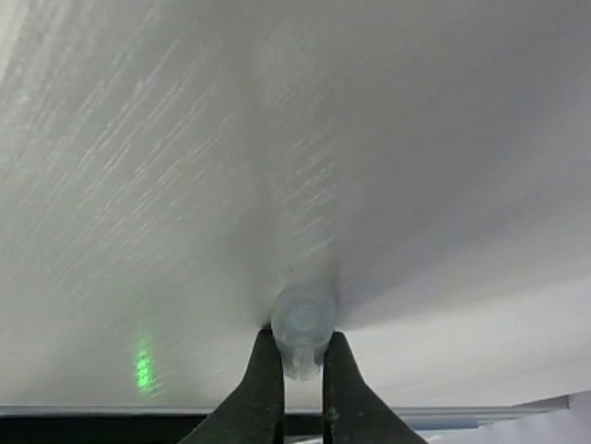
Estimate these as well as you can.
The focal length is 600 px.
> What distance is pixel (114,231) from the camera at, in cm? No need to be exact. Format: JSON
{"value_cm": 9}
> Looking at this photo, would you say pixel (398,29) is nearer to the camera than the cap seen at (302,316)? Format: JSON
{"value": true}
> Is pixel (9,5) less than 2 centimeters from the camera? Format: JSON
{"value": false}
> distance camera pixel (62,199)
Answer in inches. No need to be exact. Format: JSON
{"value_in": 3}
